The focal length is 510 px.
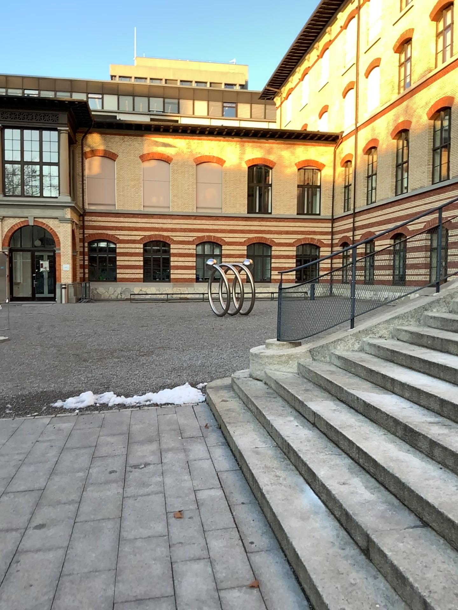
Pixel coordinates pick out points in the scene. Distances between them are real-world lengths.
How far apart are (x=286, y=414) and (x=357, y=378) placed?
79 cm

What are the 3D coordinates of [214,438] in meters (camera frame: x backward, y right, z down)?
(-4.69, -0.12, 1.30)

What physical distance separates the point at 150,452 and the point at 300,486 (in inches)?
58.7

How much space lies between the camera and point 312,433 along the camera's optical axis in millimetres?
3998

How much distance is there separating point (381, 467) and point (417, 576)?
96 centimetres

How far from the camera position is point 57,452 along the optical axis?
4.33m

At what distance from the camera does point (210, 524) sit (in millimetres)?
3219

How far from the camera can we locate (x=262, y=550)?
2908mm

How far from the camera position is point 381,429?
144 inches

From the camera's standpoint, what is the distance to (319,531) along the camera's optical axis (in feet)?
9.27

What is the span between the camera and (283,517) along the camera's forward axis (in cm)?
304

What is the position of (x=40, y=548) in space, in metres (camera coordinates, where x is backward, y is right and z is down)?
(-3.00, -1.11, 1.48)

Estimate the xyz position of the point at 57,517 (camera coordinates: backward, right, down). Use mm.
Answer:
(-3357, -1132, 1452)

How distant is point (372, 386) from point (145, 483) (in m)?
2.10

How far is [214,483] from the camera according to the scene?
3.80 m

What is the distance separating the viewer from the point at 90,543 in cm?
305
